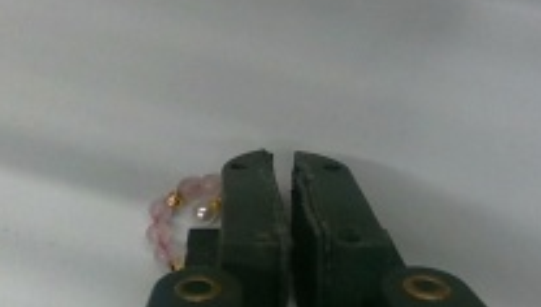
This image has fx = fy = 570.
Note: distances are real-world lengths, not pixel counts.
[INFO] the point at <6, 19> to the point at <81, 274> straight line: 6.2 cm.
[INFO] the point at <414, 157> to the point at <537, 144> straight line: 2.6 cm.
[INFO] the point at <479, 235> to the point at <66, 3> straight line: 10.3 cm.
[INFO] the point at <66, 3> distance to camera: 12.8 cm.
